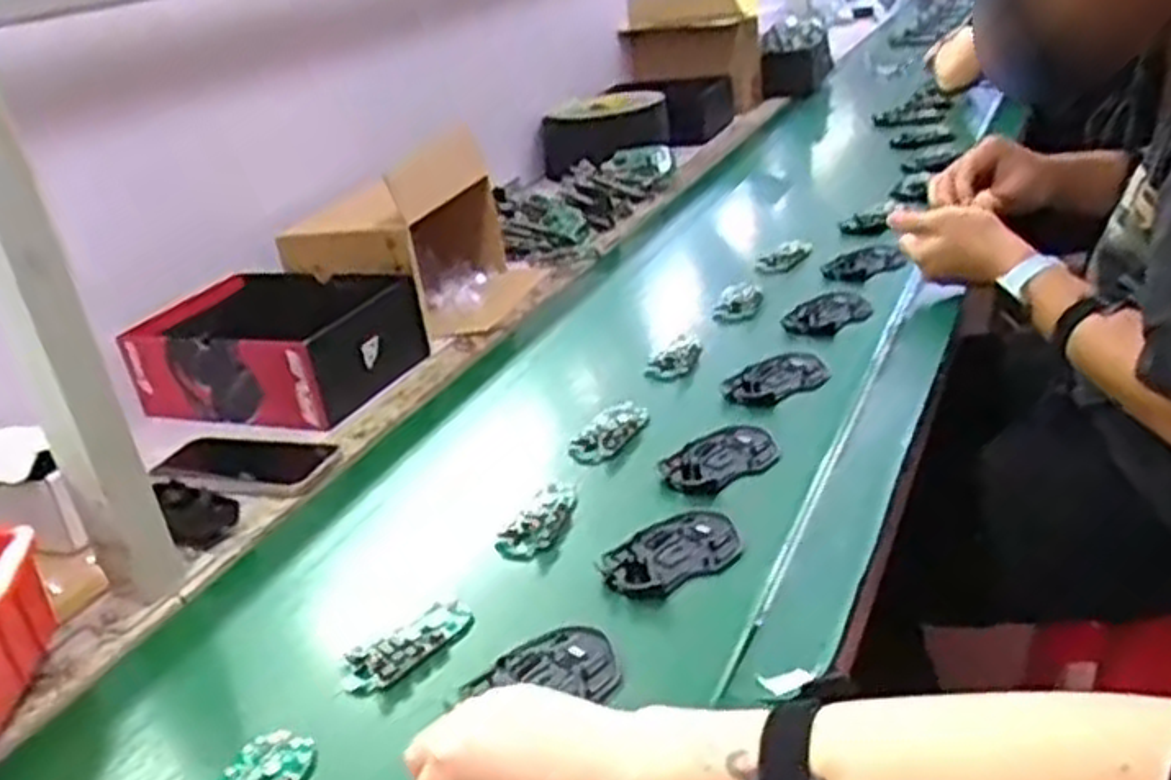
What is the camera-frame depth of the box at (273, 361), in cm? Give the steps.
Opposite edges: (117, 346), (429, 351)
Actual size across the line of sight ≈ 31.8 cm
Size in the image = √((429 − 117)² + (351 − 346)²) = 312 px
Focal length ≈ 1050 px
Distance from the camera = focal length × actual size ÷ size in the image = 1050 × 31.8 ÷ 312 = 107.0 cm
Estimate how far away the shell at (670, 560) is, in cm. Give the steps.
Opposite edges: (604, 584), (736, 526)
Actual size across the line of sight ≈ 10.2 cm
Size in the image = √((736 − 604)² + (584 − 526)²) = 144 px
Distance from the camera = focal length × actual size ÷ size in the image = 1050 × 10.2 ÷ 144 = 74.4 cm
